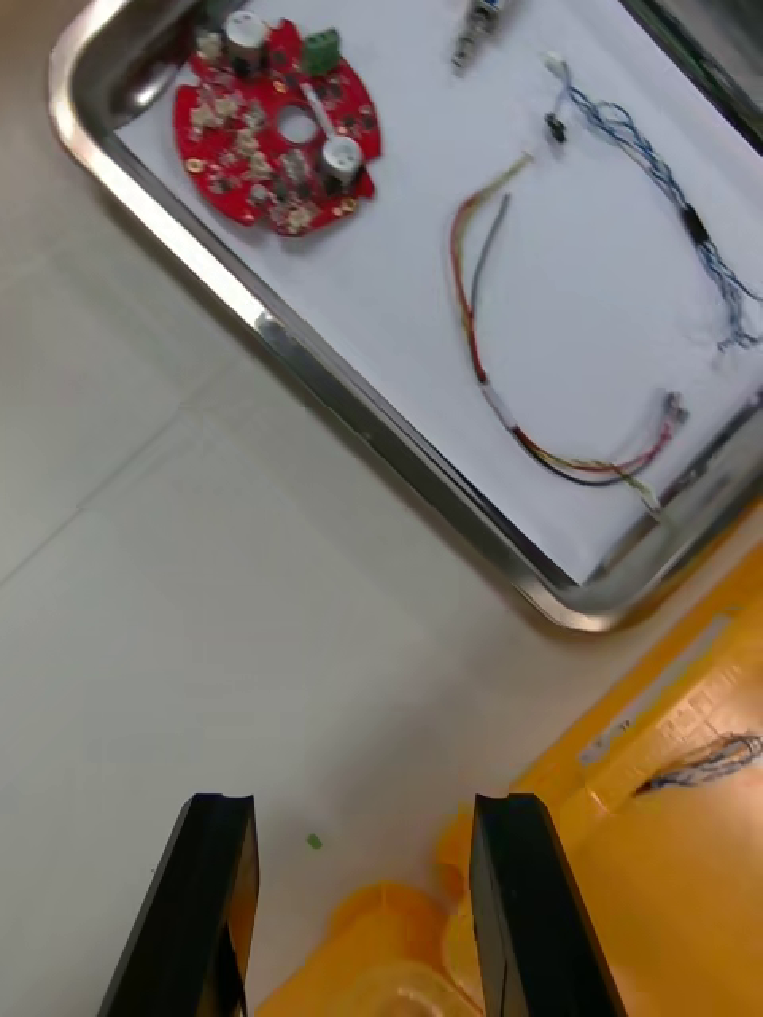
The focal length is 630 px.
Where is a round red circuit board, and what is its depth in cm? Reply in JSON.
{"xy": [231, 139], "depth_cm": 27.5}
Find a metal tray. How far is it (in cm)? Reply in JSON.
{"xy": [110, 65], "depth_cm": 27.7}
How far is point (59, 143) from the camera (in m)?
0.282
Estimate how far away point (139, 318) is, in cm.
28.7
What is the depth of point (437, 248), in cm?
29.3
